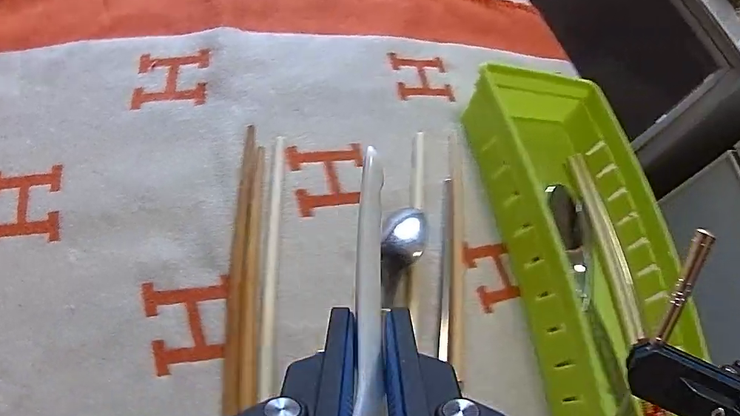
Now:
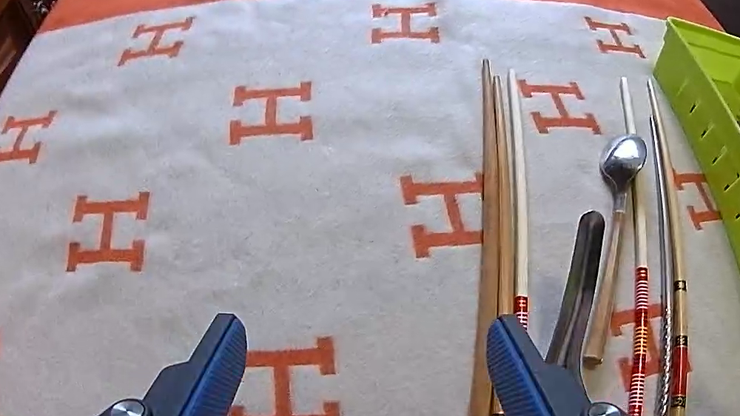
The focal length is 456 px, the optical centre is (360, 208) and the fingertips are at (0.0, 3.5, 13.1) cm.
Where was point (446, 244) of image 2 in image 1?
[187, 360]
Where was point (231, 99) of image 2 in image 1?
out of view
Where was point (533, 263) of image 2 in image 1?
[278, 374]
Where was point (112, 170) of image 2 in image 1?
out of view
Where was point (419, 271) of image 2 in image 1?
[160, 391]
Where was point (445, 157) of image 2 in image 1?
[190, 257]
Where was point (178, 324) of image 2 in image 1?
out of view
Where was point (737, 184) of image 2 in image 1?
[539, 265]
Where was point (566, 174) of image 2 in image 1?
[328, 265]
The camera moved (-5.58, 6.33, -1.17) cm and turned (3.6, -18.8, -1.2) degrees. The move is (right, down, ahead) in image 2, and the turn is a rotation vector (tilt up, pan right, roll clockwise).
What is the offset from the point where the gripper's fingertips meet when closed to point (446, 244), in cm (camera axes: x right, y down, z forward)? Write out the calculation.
Match in image 1: (187, 360)
Lens distortion: too large to triangulate
Estimated depth ≈ 21.0 cm
Right of the camera = (x - centre x) * depth / focal length = (446 - 360) * 21.0 / 456 = 4.0 cm
Down from the camera = (y - centre y) * depth / focal length = (244 - 208) * 21.0 / 456 = 1.7 cm
Offset = (right, down, depth) - fingertips = (4.0, 1.7, 21.0) - (0.0, 3.5, 13.1) = (4.0, -1.8, 7.9) cm
Would the fingertips close on that exact spot? no
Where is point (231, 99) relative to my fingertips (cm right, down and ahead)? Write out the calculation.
Match in image 1: out of view, so can't triangulate
Estimated depth ≈ 25.4 cm
Right of the camera ≈ -7.5 cm
Down from the camera ≈ -6.4 cm
Offset = (right, down, depth) - fingertips = (-7.5, -6.4, 25.4) - (0.0, 3.5, 13.1) = (-7.5, -9.9, 12.3) cm
Would the fingertips close on that exact spot? no
